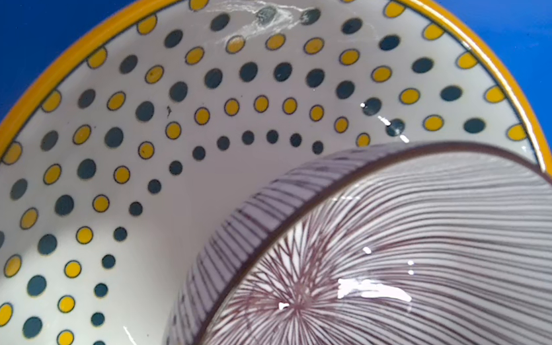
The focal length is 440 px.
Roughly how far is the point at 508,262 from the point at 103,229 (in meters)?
0.115

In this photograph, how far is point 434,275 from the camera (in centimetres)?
14.6

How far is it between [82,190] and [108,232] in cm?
1.6

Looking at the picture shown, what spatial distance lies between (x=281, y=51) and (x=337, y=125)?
35mm

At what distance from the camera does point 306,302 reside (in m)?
0.141

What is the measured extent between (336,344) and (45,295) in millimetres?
91

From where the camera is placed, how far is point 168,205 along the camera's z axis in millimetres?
141

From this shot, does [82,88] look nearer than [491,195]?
Yes

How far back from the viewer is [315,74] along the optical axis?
0.157 meters

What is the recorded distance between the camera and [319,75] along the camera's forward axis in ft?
0.517

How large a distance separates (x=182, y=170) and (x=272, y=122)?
0.114ft

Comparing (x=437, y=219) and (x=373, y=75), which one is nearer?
(x=437, y=219)

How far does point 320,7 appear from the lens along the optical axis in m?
0.137

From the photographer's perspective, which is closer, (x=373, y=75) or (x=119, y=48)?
(x=119, y=48)

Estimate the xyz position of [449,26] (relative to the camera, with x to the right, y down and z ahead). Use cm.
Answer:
(4.8, -4.0, 15.0)

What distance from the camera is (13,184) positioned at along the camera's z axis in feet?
0.330

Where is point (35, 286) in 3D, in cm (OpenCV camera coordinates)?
(-7.2, 3.2, 12.0)

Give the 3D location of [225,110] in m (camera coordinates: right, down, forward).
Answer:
(-0.018, -0.019, 0.147)

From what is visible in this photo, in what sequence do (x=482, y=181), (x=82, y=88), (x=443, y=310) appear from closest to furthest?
(x=82, y=88) → (x=482, y=181) → (x=443, y=310)

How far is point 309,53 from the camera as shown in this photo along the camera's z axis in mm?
151

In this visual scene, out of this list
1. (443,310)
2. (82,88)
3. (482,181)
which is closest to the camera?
(82,88)

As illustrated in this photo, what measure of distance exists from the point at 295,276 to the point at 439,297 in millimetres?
42

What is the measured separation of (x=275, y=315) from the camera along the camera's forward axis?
137 mm
